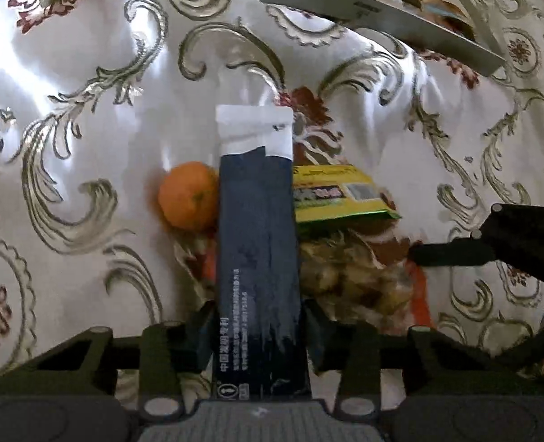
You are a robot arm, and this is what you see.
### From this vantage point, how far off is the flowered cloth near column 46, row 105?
That's 15.7 cm.

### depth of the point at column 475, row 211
Around 25.5 cm.

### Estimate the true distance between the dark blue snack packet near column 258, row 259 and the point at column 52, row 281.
Roughly 10.3 cm.

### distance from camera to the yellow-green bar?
The yellow-green bar sits about 20.9 cm away.

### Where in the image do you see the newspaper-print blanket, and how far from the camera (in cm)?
This image doesn't seem to have a newspaper-print blanket in it.

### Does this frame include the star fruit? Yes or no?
No

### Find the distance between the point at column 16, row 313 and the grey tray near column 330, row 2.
Roughly 29.9 cm in a straight line.

